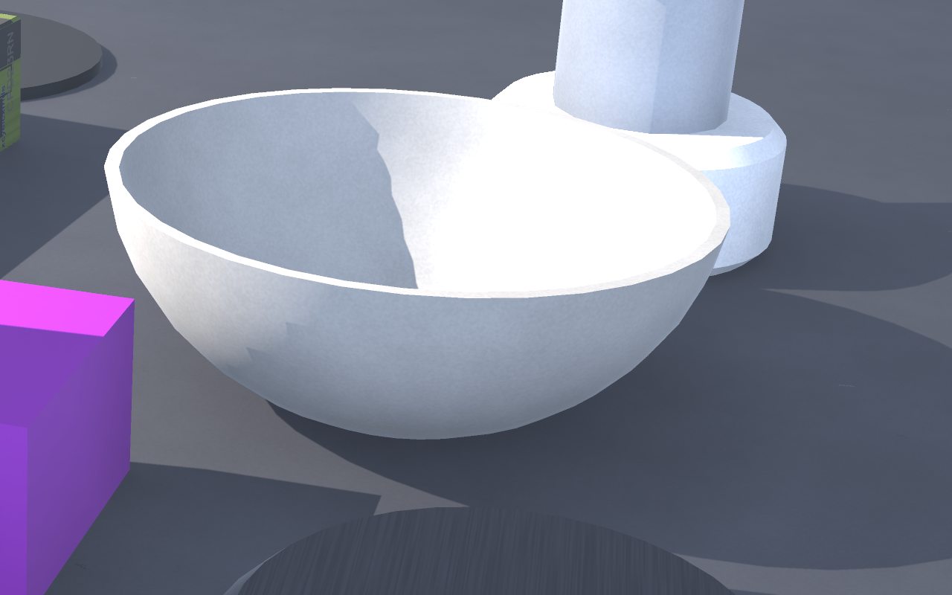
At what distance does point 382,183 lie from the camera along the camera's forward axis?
47.2 cm

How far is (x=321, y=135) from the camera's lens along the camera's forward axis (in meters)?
0.468

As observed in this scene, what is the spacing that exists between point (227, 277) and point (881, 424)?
15.6cm

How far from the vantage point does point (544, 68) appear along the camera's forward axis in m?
0.683

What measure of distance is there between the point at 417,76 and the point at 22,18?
0.444 feet

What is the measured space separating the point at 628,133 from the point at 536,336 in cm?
14.7

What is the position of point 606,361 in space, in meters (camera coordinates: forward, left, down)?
(0.381, -0.025, 0.012)

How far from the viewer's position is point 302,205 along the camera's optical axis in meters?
0.464

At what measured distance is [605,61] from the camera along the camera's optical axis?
498mm

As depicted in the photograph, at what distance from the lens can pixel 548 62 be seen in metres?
0.692

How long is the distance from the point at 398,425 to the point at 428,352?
0.027 metres

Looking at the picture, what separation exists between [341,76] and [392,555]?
37.9 centimetres

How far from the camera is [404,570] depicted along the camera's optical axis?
0.939ft

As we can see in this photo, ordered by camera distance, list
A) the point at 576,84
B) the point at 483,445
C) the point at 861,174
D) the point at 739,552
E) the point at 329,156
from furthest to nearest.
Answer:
1. the point at 861,174
2. the point at 576,84
3. the point at 329,156
4. the point at 483,445
5. the point at 739,552

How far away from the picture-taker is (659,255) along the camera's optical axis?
1.435 feet

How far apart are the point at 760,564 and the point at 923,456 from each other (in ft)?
0.223

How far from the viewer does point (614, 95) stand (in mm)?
499

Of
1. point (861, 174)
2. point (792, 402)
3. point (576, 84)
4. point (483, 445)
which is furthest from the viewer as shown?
point (861, 174)

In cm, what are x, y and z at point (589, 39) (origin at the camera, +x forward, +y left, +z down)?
(50.0, -2.9, -6.5)

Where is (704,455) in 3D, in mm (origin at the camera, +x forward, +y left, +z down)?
(411, -48, 33)

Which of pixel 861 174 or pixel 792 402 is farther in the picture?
pixel 861 174

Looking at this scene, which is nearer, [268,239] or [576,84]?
[268,239]
